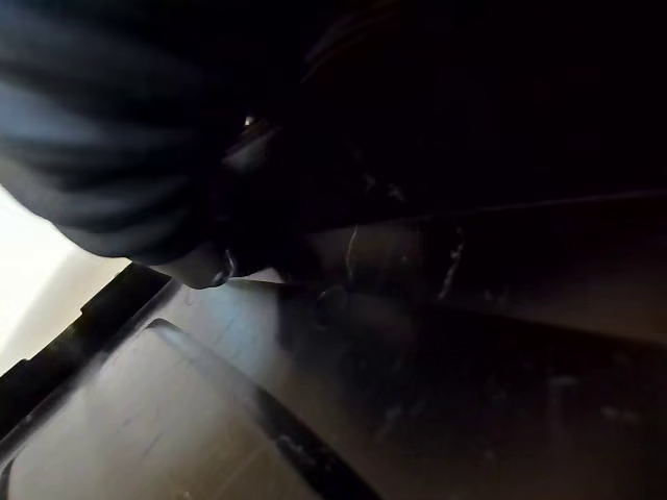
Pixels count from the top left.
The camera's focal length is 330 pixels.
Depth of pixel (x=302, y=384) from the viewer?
71 mm
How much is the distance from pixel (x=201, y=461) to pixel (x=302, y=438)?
27 mm
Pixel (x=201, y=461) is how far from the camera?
72 mm
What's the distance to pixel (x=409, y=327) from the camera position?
65 mm
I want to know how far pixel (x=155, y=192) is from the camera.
63 mm
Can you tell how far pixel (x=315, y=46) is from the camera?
61 mm
